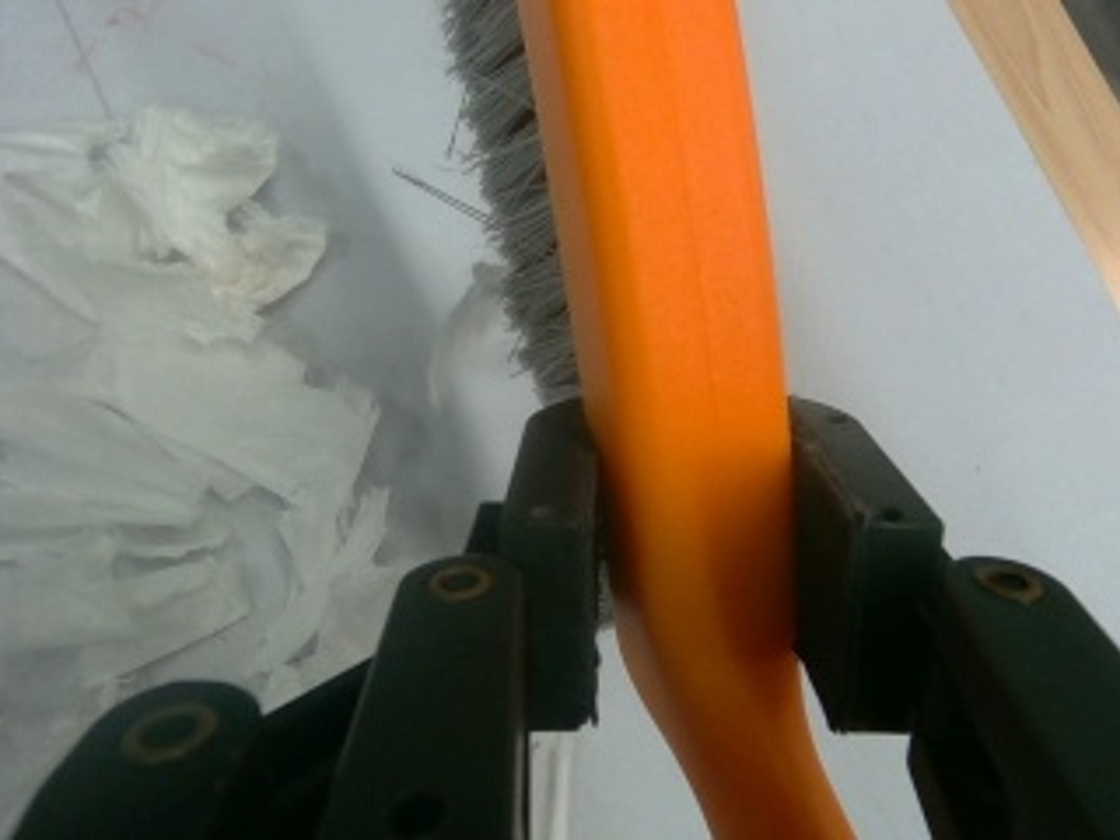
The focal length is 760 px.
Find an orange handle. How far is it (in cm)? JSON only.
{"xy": [638, 61], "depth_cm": 7.9}
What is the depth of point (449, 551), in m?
0.194
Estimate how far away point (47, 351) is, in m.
0.178
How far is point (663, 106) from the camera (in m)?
0.080
